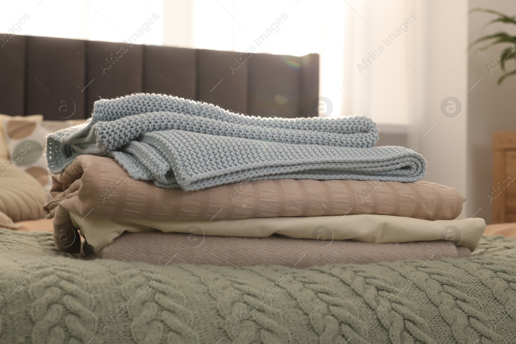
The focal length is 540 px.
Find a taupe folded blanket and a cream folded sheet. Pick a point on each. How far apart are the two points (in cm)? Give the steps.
Taupe folded blanket: pixel (239, 198), depth ≈ 53.4 cm
Cream folded sheet: pixel (292, 227), depth ≈ 54.9 cm
Difference in the image plane ≈ 6.2 cm
Depth difference = 54.9 - 53.4 = 1.5 cm
Distance = √(difference in the image plane² + depth difference²) = √(6.2² + 1.5²) = 6.4 cm
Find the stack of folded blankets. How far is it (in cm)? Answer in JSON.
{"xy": [243, 190], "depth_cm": 54.1}
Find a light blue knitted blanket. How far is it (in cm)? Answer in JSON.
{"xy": [227, 145], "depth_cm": 54.2}
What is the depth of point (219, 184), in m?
0.53
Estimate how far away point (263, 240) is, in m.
0.55
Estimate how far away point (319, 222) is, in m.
0.55
